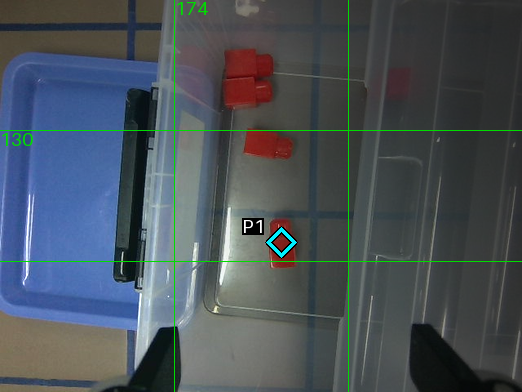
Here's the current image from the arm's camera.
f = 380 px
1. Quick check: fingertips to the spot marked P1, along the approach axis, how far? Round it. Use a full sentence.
Counting only the direction the gripper points, the spot marked P1 is ahead of the jaw tips by 11 inches.
